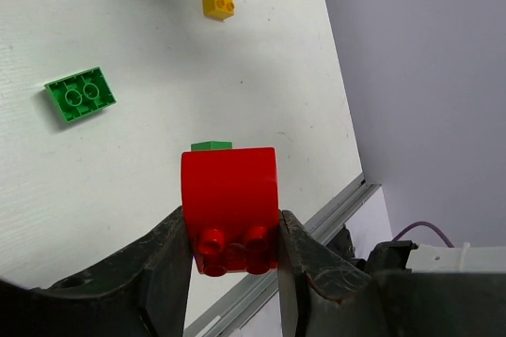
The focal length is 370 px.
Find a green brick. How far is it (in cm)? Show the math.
Position in the image: (81, 94)
Edges: (55, 104), (106, 83)
Apparent size = √((106 - 55)² + (104 - 83)²) = 55 px
Actual size ≈ 4.4 cm
Depth = focal length × actual size / apparent size = 370 × 4.4 / 55 = 29.6 cm
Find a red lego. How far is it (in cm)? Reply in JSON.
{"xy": [229, 191], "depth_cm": 12.7}
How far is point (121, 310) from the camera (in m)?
0.065
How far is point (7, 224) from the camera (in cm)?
26.4
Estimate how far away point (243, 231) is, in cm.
13.1
